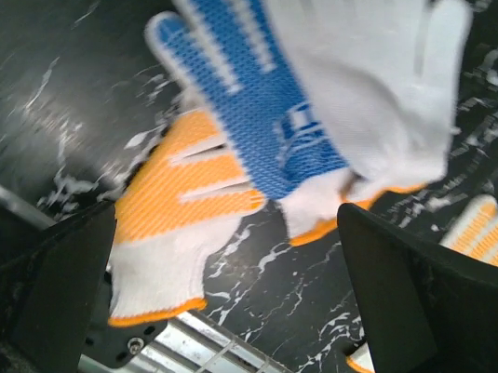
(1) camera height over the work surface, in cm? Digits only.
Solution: 24.7
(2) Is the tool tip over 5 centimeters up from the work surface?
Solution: yes
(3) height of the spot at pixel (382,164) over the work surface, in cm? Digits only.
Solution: 5.0
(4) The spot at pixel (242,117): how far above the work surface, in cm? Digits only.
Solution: 2.1
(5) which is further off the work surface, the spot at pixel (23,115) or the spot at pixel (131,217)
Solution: spot at pixel (131,217)
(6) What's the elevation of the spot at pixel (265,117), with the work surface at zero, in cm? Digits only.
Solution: 1.8
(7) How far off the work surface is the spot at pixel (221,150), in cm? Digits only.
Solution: 1.6
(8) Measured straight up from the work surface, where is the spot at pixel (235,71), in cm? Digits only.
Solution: 1.5
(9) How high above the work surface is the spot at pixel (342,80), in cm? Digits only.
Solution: 2.4
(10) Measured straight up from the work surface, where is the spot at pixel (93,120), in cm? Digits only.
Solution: 0.0
